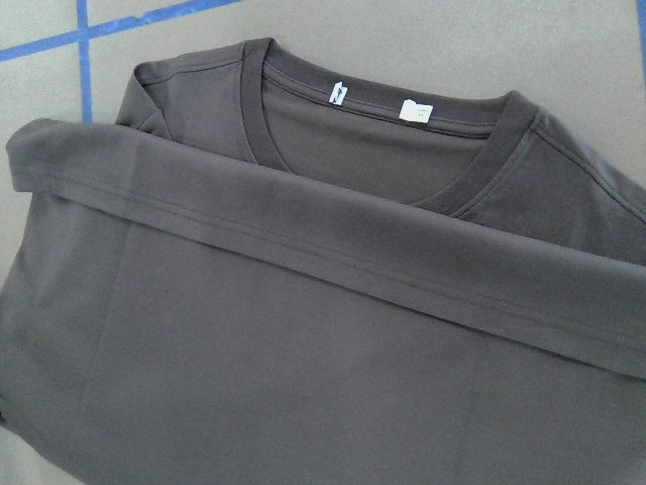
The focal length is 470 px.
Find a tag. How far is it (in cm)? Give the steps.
Position in the image: (414, 111)
Opposite edges: (402, 107), (429, 116)
Size in the image = sqrt((429 - 402)^2 + (116 - 107)^2) = 28 px
Real size: about 1.8 cm
Distance = focal length * real size / size in the image = 470 * 1.8 / 28 = 30.2 cm
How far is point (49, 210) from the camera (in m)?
0.376
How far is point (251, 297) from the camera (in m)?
0.328
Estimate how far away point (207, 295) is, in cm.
33.7
